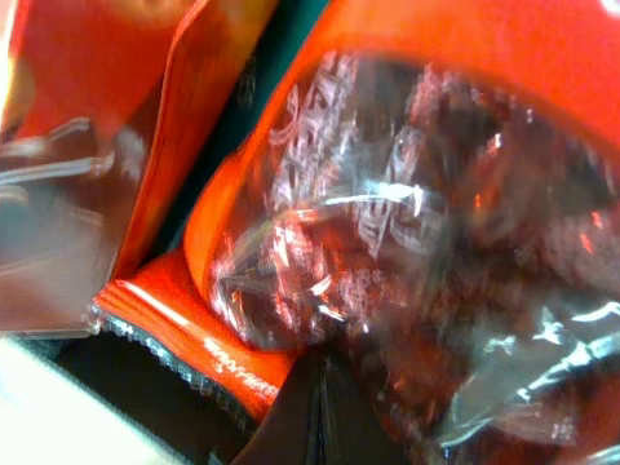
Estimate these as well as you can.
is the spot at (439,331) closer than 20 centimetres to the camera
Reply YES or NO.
YES
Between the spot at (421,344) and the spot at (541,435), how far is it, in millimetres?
approx 32 millimetres
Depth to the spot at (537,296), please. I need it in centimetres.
I'd estimate 8.5 centimetres.
